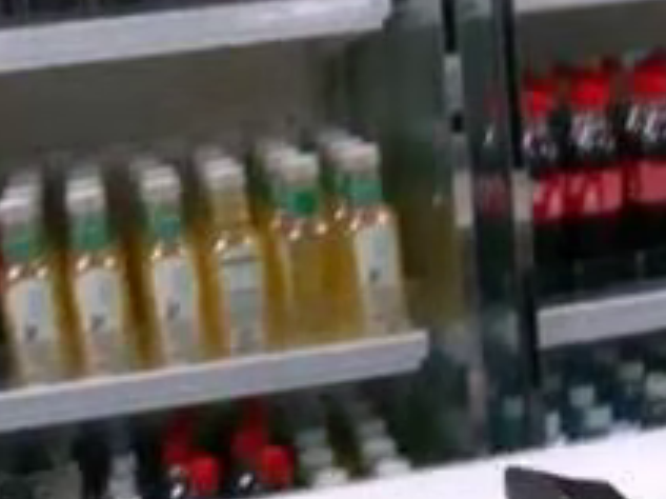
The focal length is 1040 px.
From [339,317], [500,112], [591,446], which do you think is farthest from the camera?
[339,317]

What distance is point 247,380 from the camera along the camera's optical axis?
3.533ft

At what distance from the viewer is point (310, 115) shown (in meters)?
1.39

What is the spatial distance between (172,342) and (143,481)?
0.20m

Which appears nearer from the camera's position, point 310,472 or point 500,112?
point 500,112

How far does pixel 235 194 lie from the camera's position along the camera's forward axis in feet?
3.57

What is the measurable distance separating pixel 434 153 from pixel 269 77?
0.39m

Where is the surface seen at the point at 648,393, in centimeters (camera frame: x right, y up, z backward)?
(36.8, -16.9, -127.0)

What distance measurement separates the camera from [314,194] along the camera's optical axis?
110.5cm

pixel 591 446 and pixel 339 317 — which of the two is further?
pixel 339 317

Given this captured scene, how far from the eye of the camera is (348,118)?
1.31m

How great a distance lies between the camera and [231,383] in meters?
1.07

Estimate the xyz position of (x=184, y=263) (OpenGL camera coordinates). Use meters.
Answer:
(-0.155, -0.015, -1.073)

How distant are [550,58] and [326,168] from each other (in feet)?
1.51

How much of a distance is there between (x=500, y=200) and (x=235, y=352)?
0.31m

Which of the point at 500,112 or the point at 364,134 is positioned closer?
the point at 500,112

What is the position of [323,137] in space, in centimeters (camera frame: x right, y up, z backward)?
(-1.3, 12.9, -120.8)

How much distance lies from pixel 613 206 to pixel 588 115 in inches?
4.11

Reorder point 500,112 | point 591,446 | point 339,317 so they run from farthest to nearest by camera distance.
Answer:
point 339,317, point 500,112, point 591,446

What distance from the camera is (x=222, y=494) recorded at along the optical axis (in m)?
1.12

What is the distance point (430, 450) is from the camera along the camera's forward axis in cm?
115.6

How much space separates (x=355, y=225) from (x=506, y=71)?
230 millimetres

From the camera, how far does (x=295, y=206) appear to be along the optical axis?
110.6 cm
